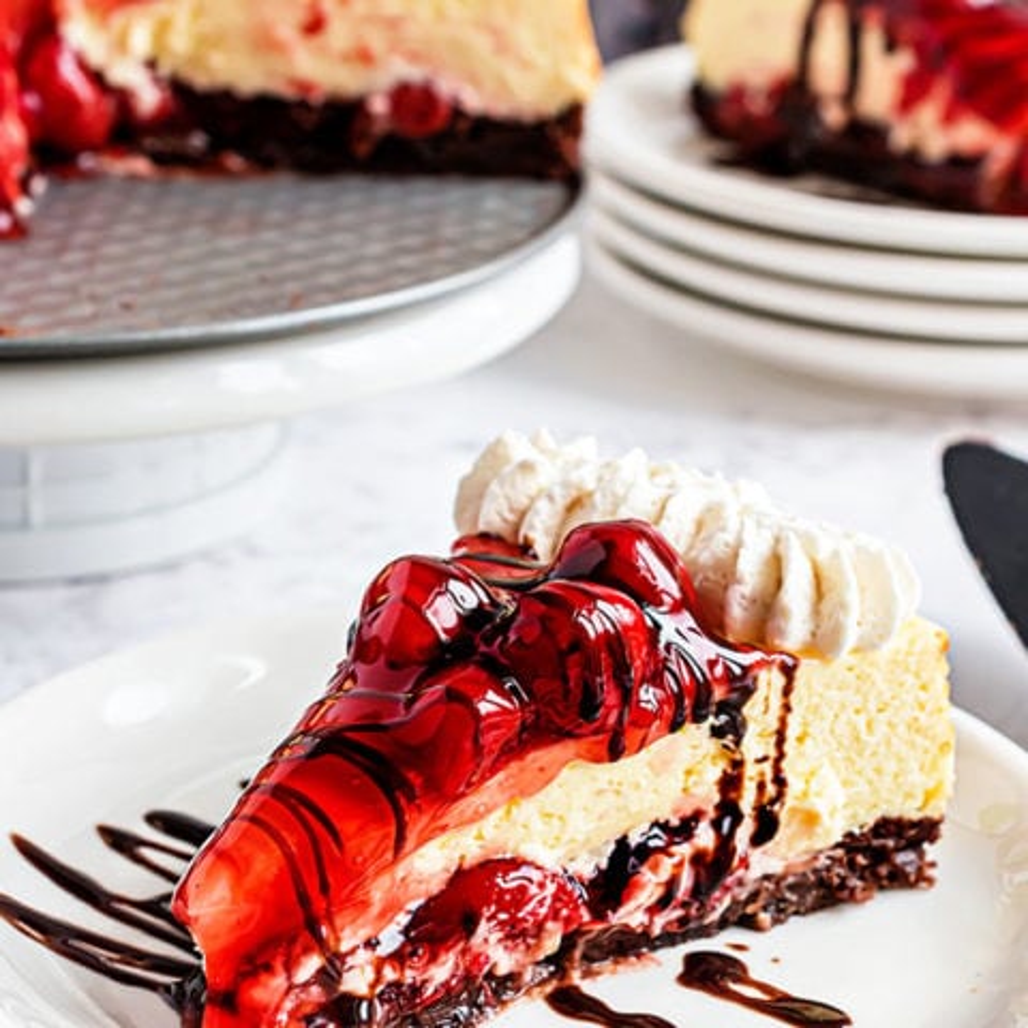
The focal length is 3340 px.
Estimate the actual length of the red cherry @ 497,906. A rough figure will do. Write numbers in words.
Twenty-three millimetres.
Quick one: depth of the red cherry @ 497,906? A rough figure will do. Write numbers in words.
Four hundred thirty-two millimetres.
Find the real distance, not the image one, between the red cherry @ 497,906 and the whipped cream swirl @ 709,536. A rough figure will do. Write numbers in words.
Fifty-eight millimetres.
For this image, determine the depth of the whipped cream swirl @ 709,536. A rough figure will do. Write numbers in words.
Four hundred forty-eight millimetres.
